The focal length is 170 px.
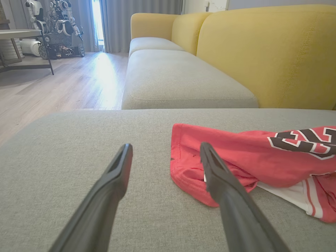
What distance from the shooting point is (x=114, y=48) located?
344.8 centimetres

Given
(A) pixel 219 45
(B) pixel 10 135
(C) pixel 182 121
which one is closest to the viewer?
(C) pixel 182 121

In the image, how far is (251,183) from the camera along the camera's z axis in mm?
236

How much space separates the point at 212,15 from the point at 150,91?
1084mm

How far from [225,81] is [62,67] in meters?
2.33

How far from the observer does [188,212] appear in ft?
0.69

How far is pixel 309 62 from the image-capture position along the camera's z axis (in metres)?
0.60

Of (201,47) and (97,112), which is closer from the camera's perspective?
(97,112)

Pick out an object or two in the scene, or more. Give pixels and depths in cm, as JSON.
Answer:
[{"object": "grey sofa", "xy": [185, 80], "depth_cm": 74.3}, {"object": "grey curtains", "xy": [123, 23], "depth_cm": 327.8}]

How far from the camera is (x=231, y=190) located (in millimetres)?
72

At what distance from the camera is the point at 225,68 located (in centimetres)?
105.5

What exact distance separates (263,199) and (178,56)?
3.852ft

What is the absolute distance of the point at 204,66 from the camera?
39.74 inches

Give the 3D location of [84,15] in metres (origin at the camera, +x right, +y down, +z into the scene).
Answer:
(-1.507, -1.990, 3.068)

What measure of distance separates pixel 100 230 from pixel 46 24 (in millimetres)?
3799

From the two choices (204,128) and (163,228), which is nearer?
(163,228)

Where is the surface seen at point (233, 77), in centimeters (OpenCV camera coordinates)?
(36.3, -26.9, 95.8)

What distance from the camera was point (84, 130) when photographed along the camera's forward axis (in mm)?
363
